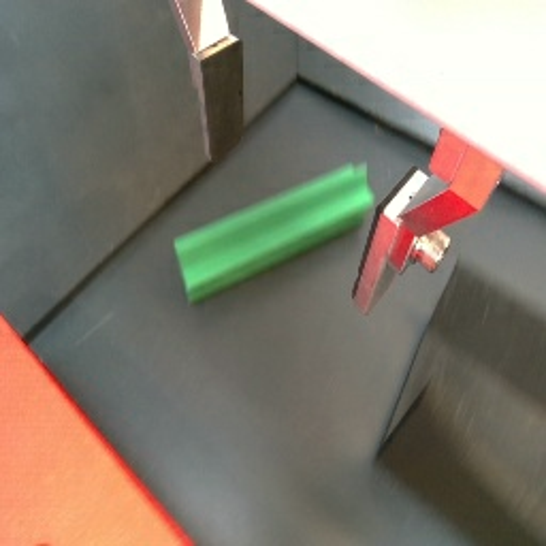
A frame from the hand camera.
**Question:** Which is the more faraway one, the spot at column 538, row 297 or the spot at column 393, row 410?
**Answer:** The spot at column 538, row 297

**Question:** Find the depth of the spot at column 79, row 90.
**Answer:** ~23.4 centimetres

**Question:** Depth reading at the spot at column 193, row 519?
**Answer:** ~17.5 centimetres

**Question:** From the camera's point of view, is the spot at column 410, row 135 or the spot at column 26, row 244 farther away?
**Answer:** The spot at column 410, row 135

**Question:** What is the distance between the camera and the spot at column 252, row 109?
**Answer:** ~32.7 centimetres

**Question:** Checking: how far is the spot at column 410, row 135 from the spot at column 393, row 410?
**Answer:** ~21.1 centimetres

